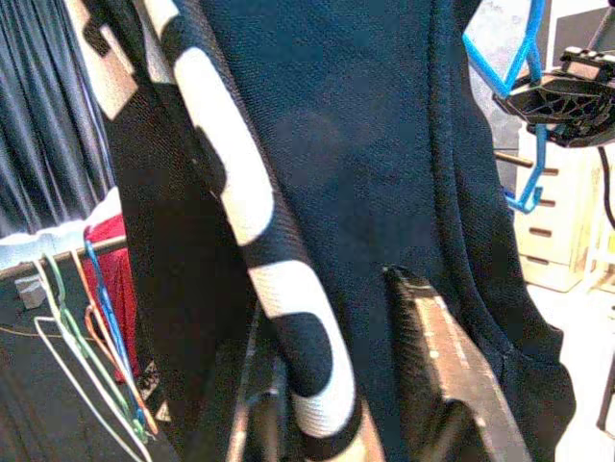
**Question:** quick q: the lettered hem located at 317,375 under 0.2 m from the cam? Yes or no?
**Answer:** yes

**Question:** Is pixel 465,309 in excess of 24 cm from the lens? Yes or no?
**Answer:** no

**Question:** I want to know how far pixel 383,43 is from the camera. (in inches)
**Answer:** About 4.1 in from the camera.

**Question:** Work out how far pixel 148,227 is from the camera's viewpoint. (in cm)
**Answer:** The camera is 9.1 cm from pixel 148,227.

